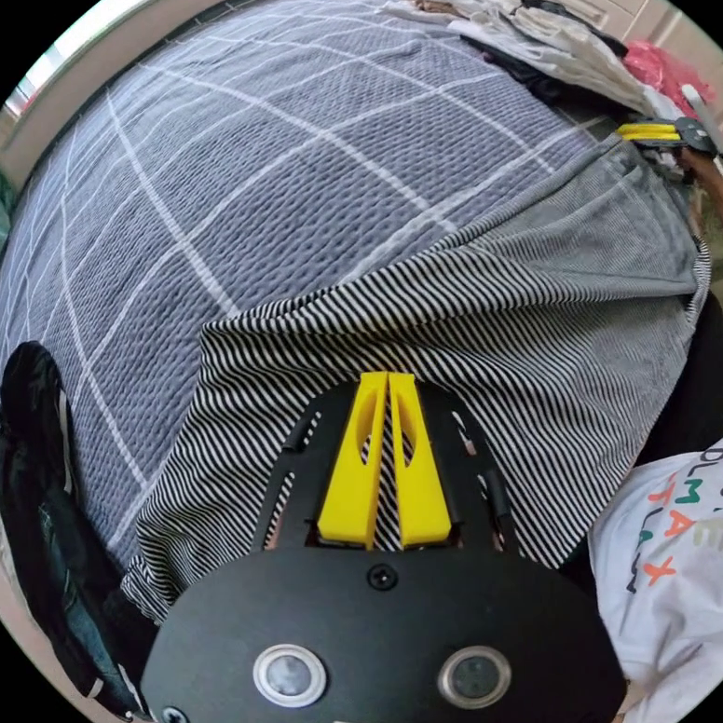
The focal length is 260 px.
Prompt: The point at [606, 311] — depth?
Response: 17.3cm.

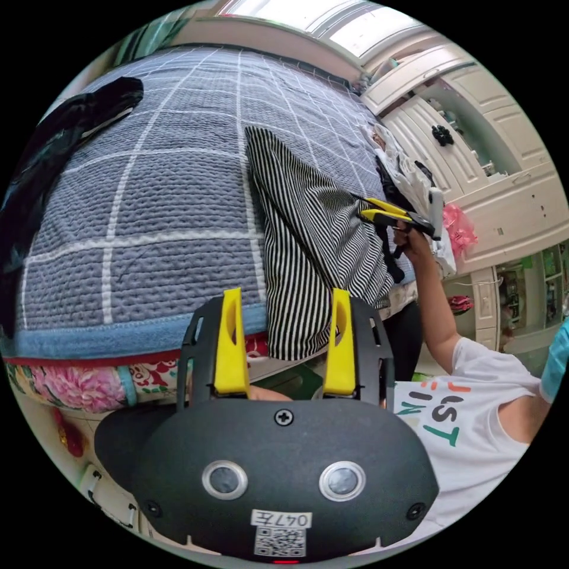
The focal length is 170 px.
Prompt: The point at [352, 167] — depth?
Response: 43.8cm.

